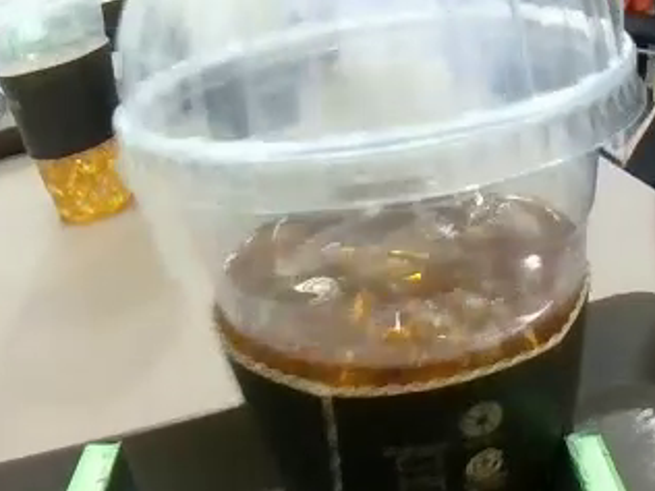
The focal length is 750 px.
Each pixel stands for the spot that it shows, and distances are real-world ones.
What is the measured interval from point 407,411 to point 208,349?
8.78 inches

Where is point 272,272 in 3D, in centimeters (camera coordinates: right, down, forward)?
(-0.9, 0.4, 12.2)

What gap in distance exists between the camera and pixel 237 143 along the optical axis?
10.8 cm

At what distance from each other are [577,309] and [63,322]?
1.014ft

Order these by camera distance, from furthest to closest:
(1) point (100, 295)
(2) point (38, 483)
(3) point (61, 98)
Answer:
(3) point (61, 98) > (1) point (100, 295) > (2) point (38, 483)

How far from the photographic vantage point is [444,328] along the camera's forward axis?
118mm

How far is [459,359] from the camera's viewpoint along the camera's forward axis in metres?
0.12

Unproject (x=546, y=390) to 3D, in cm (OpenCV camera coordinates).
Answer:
(3.9, 2.6, 12.8)

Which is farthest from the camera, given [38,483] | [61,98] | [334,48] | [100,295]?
[61,98]

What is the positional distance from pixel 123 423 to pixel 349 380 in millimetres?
201

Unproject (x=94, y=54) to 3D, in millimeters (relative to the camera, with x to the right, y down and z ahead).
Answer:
(-147, -119, 446)

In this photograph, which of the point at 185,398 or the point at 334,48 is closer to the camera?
the point at 334,48

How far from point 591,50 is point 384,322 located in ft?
0.17

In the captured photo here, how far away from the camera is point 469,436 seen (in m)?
0.12

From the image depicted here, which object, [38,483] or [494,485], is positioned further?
[38,483]

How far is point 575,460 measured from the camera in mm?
127

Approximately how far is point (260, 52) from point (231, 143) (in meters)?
0.01

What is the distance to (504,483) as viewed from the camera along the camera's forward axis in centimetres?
13.4

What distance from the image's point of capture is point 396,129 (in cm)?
9.8

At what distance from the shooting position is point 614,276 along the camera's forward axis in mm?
329

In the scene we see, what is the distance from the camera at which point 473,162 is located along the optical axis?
99 mm

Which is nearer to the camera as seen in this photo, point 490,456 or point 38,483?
point 490,456

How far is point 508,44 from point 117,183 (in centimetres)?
42.8
